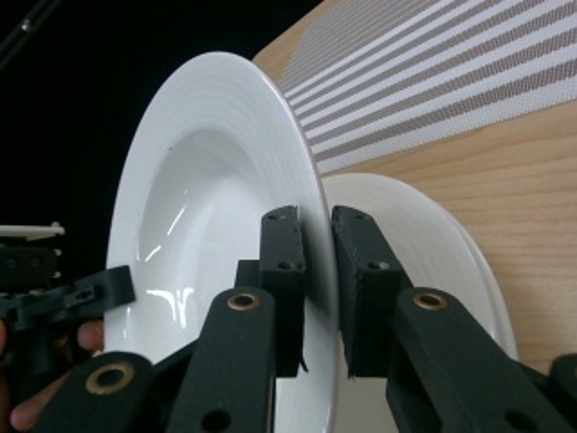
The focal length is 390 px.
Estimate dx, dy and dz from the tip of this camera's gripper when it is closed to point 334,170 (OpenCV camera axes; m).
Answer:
(0.028, -0.041, 0.184)

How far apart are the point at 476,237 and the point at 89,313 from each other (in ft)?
0.736

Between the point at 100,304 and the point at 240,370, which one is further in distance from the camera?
the point at 100,304

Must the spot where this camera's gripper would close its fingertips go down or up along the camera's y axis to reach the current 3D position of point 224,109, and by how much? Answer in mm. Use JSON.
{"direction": "up", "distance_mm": 52}

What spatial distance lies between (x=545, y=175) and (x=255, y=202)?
4.89 inches

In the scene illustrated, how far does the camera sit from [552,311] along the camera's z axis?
5.43 inches

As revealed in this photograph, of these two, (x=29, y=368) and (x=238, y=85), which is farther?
(x=29, y=368)

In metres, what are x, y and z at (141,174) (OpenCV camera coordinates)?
(-0.086, -0.025, 0.227)

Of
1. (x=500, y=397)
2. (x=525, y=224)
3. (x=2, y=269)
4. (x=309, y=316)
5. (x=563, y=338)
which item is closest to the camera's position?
(x=500, y=397)

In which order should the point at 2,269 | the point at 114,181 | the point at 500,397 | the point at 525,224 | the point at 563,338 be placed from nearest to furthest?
the point at 500,397 < the point at 563,338 < the point at 525,224 < the point at 2,269 < the point at 114,181

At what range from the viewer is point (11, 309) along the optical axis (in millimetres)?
236

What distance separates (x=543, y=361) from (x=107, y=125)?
1275 mm

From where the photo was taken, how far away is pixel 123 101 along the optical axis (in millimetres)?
1205

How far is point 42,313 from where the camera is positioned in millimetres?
239

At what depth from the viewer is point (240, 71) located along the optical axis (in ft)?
0.466

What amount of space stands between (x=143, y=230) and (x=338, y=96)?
21.8 cm

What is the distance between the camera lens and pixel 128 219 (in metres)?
0.238

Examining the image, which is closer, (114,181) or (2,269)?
(2,269)

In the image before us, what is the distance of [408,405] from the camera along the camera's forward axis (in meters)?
0.068

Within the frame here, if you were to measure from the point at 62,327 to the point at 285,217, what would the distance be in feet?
0.820

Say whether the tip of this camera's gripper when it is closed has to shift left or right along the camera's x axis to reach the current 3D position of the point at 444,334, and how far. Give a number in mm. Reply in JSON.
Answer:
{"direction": "right", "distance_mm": 17}

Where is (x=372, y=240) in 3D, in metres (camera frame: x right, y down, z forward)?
(0.018, 0.005, 0.084)

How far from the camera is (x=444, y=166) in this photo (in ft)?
0.697

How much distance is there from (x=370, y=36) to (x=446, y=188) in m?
0.232

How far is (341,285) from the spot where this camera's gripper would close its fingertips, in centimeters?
2.9

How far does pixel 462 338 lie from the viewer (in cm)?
6.0

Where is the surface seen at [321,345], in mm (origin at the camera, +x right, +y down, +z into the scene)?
(8, 29, 89)
